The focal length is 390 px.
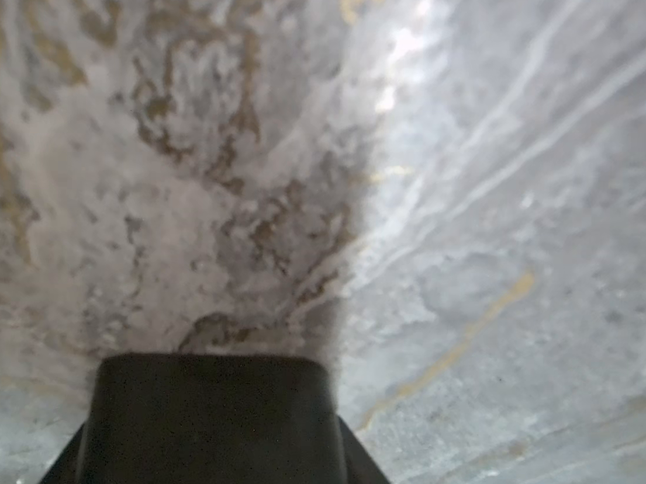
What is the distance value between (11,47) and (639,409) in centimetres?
14.2

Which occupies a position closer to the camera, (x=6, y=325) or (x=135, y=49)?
(x=135, y=49)

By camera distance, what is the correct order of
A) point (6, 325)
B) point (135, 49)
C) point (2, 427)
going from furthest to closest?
1. point (2, 427)
2. point (6, 325)
3. point (135, 49)

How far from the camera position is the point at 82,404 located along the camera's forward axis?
82mm

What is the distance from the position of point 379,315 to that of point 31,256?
60 mm

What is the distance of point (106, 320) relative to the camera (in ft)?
0.212

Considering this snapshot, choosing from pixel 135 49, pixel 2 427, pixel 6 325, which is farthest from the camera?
pixel 2 427

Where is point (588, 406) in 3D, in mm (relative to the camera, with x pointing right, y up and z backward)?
(58, -35, -112)

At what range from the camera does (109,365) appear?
70 mm

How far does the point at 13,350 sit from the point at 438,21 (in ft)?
0.280

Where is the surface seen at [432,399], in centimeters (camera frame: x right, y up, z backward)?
(2.3, -3.3, -10.1)

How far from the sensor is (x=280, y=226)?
2.28 inches

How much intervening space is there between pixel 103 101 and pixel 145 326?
0.041m

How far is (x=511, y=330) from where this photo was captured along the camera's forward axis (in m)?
0.085

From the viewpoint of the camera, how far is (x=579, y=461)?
136 millimetres

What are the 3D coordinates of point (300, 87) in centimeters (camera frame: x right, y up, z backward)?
(-0.3, 1.7, -4.5)

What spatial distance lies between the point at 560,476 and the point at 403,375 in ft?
0.268

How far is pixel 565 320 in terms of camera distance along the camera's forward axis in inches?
3.38

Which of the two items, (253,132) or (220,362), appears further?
(220,362)

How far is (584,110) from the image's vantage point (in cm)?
5.6

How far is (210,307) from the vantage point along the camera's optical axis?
0.067 m

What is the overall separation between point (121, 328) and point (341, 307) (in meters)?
0.040

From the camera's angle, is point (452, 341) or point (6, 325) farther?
point (452, 341)
